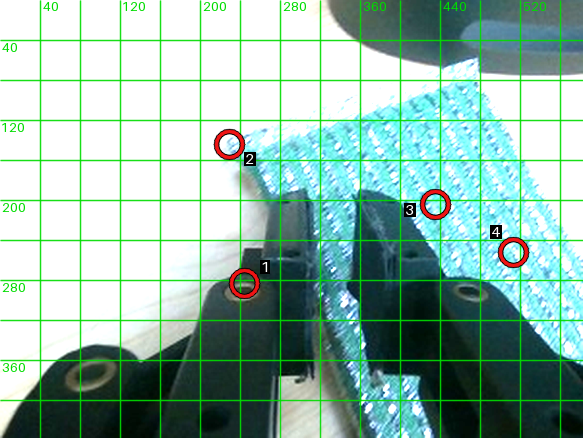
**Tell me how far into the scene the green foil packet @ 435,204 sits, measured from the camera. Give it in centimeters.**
12.7

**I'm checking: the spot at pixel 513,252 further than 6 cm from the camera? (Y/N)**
Y

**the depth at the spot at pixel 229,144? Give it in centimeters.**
13.2

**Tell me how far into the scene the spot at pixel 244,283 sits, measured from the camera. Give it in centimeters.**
7.5

